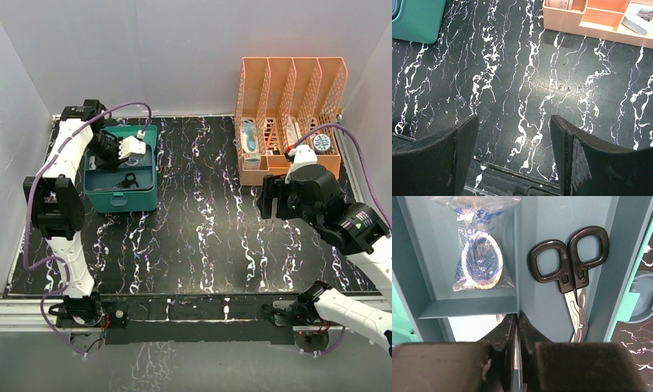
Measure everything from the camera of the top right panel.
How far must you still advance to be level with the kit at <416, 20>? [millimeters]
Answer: 296 millimeters
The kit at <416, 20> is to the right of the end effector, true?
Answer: No
